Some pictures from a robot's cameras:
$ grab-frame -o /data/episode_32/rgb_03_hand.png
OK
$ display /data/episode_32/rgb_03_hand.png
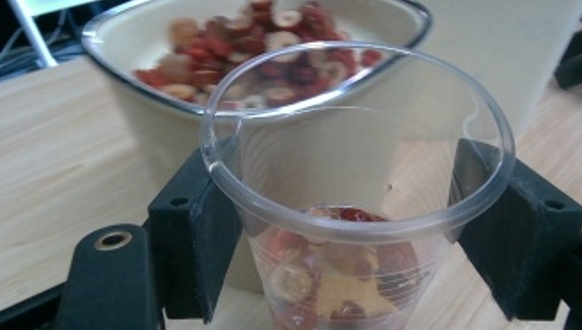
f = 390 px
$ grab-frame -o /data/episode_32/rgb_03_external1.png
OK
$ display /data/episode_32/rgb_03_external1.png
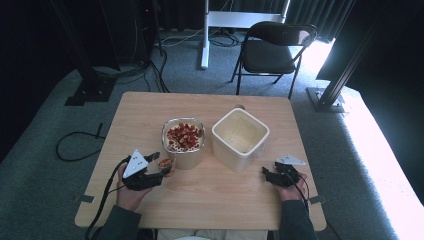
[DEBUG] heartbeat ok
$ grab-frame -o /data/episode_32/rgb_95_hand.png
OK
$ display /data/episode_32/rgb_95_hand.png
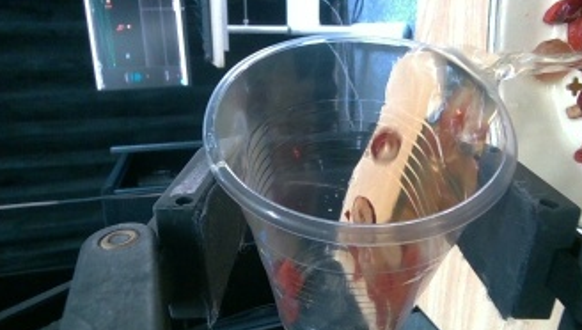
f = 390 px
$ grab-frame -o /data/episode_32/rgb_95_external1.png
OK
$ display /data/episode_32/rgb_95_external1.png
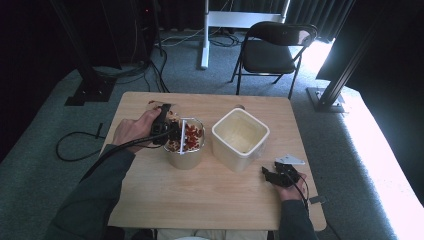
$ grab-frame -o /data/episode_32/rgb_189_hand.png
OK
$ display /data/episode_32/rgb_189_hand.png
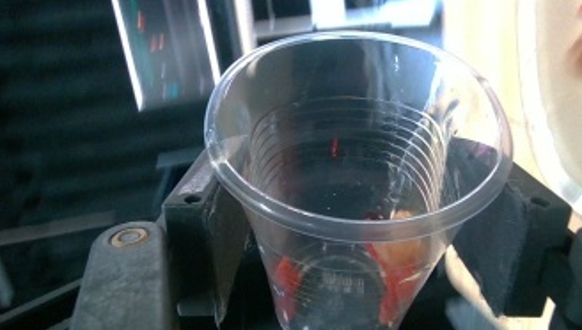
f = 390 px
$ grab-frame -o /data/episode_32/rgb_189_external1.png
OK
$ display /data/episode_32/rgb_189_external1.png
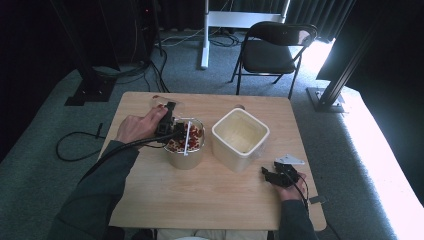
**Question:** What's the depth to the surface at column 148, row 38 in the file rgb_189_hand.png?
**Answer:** 163 centimetres

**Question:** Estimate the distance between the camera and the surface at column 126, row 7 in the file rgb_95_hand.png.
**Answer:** 157 centimetres

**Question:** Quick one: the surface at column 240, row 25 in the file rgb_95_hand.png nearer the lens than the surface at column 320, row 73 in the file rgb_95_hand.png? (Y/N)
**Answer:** N

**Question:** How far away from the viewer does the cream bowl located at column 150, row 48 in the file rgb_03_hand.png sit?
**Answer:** 21 centimetres

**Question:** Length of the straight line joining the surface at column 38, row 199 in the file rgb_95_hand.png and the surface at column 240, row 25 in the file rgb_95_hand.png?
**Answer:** 138 centimetres

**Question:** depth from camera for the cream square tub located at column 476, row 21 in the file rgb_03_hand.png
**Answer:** 24 centimetres

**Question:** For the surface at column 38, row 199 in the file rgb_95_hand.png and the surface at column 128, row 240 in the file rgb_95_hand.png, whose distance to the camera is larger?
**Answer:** The surface at column 38, row 199 in the file rgb_95_hand.png

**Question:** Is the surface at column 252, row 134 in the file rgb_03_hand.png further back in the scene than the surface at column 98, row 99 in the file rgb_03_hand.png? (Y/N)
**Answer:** N

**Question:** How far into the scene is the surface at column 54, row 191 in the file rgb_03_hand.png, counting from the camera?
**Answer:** 29 centimetres

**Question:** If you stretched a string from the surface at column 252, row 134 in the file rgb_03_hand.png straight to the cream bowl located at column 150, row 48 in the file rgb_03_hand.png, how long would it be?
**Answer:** 13 centimetres

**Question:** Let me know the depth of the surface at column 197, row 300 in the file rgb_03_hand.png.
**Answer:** 8 centimetres

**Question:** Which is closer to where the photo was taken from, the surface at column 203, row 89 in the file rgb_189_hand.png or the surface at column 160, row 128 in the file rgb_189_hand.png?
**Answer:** The surface at column 203, row 89 in the file rgb_189_hand.png

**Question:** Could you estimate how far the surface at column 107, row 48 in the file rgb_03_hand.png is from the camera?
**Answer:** 18 centimetres

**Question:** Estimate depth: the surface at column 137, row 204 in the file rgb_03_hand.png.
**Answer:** 28 centimetres

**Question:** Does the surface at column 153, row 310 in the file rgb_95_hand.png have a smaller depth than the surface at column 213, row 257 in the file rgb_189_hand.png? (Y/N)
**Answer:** Y

